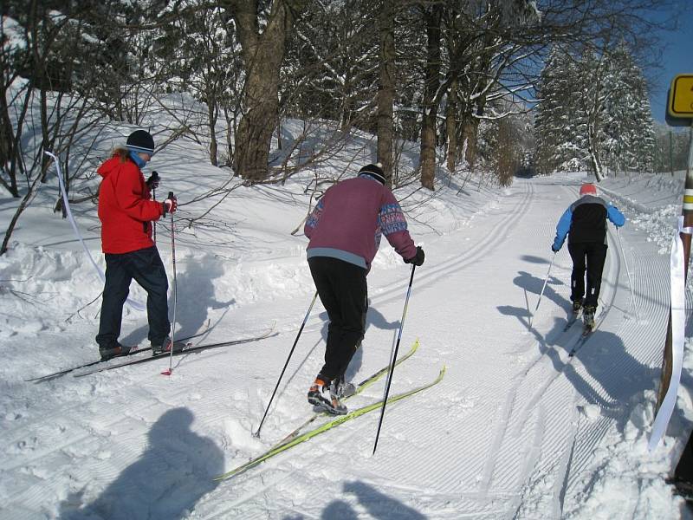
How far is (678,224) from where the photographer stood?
10.1 feet

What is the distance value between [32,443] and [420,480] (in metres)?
2.47

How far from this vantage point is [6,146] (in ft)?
24.0

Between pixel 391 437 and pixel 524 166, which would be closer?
pixel 391 437

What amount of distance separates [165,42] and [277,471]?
34.9ft

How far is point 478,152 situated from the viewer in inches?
1598

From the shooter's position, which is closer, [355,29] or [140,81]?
[140,81]

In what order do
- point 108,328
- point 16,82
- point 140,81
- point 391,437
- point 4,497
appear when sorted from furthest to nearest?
point 16,82
point 140,81
point 108,328
point 391,437
point 4,497

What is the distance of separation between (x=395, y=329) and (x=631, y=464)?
3260 mm

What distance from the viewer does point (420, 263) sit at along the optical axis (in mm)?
4055

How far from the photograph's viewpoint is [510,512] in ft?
9.09

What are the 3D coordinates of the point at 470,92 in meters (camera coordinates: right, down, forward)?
(6.17, -8.32, 24.36)

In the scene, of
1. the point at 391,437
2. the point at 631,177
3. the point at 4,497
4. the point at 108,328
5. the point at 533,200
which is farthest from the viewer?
the point at 631,177

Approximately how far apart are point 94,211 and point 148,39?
5.28 metres

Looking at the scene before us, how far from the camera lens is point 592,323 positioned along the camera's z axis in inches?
230

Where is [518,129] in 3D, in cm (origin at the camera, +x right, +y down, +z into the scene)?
(1531, -1160, 4369)

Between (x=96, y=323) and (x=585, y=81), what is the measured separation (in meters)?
18.6

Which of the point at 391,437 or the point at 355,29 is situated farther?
the point at 355,29

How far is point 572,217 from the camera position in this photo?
645 cm

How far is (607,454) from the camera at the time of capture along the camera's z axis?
119 inches

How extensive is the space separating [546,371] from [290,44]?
12254mm

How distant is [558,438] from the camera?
3.45m

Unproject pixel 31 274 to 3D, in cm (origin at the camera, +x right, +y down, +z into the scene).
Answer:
(-343, 16, 534)
